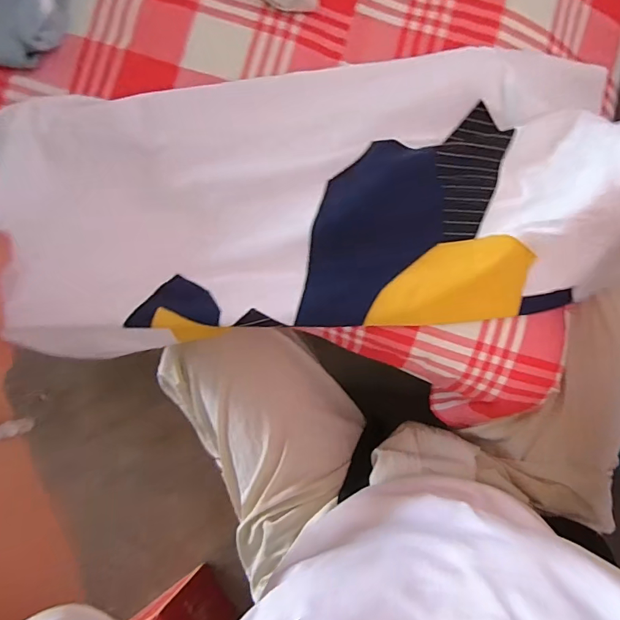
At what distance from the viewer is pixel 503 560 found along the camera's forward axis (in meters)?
0.250

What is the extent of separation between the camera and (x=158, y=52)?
0.447 meters

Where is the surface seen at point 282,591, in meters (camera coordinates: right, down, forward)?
(-0.017, 0.191, 0.287)

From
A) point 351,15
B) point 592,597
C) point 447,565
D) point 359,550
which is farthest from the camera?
point 351,15

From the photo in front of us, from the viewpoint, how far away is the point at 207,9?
1.468 feet

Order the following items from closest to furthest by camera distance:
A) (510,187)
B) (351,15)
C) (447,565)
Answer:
1. (447,565)
2. (510,187)
3. (351,15)

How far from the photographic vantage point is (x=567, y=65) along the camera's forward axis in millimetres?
397

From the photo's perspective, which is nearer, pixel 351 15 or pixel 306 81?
pixel 306 81

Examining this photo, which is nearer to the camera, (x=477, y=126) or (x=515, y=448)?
(x=477, y=126)

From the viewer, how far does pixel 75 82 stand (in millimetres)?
451

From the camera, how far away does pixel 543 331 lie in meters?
0.390

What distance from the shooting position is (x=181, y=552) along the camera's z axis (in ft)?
3.017

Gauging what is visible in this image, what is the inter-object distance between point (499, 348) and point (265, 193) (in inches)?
10.01

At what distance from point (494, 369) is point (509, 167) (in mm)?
180

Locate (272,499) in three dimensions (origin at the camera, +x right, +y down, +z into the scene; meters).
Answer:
(-0.038, 0.213, 0.483)

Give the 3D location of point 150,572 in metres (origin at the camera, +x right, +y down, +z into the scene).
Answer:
(-0.312, 0.532, 0.893)

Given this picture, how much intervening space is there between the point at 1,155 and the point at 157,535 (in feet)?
2.548

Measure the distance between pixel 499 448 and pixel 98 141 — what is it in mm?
511

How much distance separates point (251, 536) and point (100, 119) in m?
0.457

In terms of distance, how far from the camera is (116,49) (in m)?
0.453

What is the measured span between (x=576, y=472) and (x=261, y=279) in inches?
15.36

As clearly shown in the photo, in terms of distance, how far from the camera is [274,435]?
491mm

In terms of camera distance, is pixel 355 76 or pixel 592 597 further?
pixel 355 76
